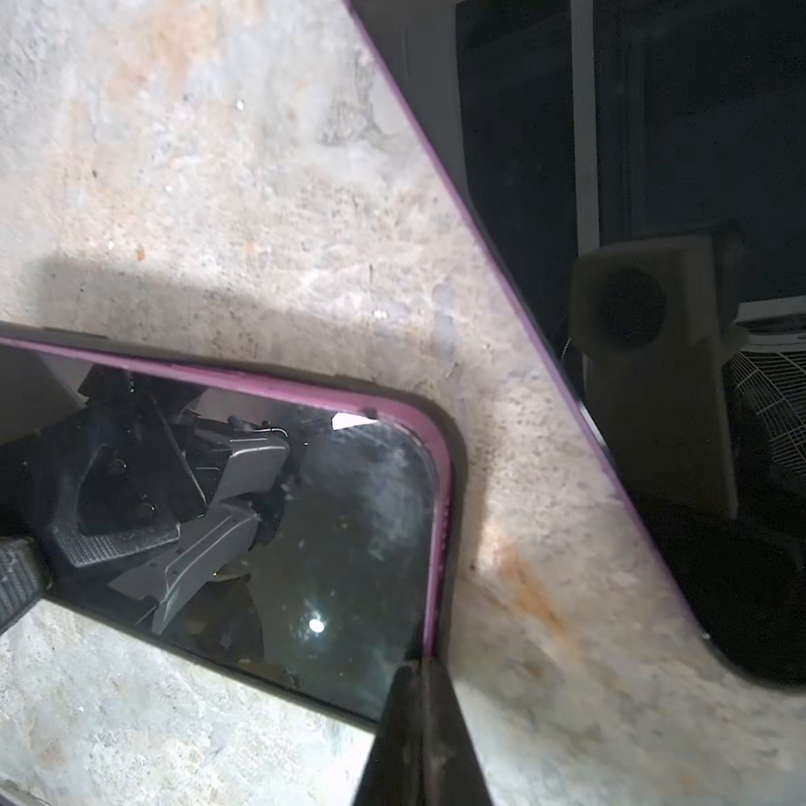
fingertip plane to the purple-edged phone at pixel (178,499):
3.0 cm.
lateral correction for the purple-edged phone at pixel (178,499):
Left.
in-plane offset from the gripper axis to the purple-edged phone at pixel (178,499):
Left 5.4 cm, up 2.5 cm.
